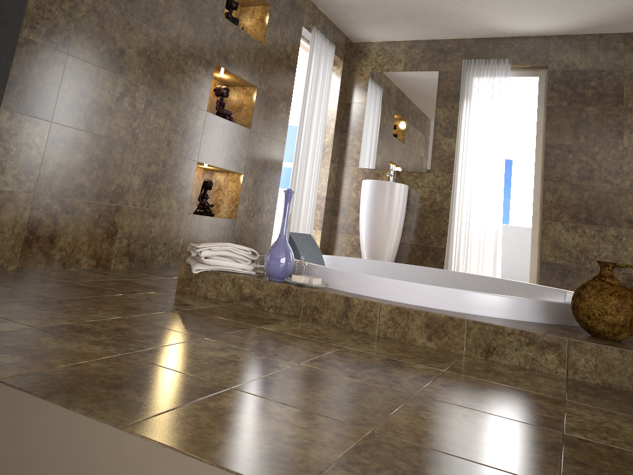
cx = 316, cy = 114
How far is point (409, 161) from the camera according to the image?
5491 mm

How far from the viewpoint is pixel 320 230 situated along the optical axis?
5.51 meters

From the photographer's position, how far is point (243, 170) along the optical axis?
165 inches

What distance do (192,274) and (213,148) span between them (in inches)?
56.7

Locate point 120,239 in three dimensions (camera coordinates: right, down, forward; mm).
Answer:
(-1128, 721, 3079)

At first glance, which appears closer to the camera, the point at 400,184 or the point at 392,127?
the point at 400,184

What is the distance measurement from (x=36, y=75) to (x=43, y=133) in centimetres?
28

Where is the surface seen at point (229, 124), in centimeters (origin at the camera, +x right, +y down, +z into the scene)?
(-66, 8, 400)

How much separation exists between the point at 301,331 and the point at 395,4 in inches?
142

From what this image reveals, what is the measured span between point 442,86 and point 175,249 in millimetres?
3243

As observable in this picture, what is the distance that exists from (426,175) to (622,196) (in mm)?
1726

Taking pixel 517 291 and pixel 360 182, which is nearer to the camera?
pixel 517 291

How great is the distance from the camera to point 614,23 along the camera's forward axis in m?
4.78

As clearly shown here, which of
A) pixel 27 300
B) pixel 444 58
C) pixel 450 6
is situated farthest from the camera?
pixel 444 58

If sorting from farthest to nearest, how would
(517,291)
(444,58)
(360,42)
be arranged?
(360,42), (444,58), (517,291)

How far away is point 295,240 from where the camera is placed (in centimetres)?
328

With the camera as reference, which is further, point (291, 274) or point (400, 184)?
point (400, 184)

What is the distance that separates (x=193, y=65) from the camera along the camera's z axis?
3.62 metres

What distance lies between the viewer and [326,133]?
576cm

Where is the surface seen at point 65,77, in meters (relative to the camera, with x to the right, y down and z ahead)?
(-1.28, -0.19, 2.72)

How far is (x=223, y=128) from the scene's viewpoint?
3.94 metres

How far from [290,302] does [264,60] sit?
8.26ft

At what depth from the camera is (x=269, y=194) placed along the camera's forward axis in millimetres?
4549
